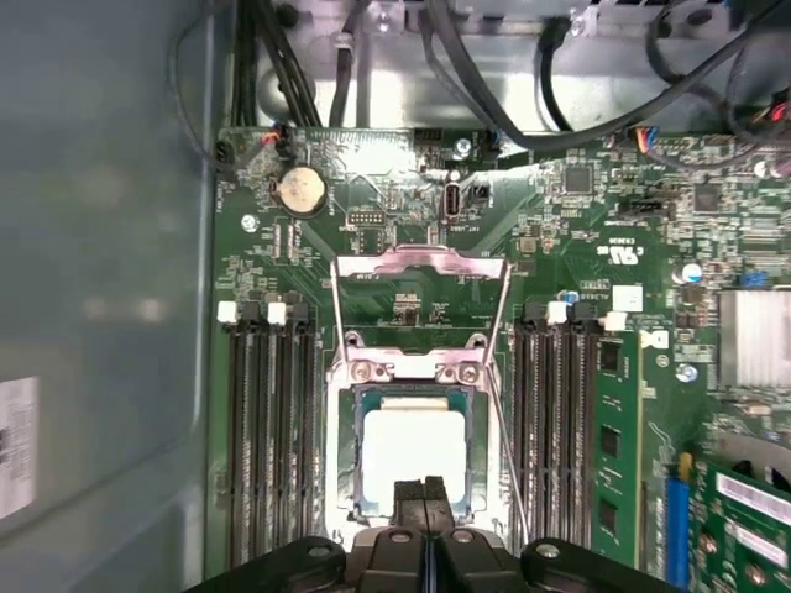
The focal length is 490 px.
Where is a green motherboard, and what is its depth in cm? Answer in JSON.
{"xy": [572, 271], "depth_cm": 21.8}
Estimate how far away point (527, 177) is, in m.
0.219
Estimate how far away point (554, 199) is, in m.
0.219
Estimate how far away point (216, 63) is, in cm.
22.2
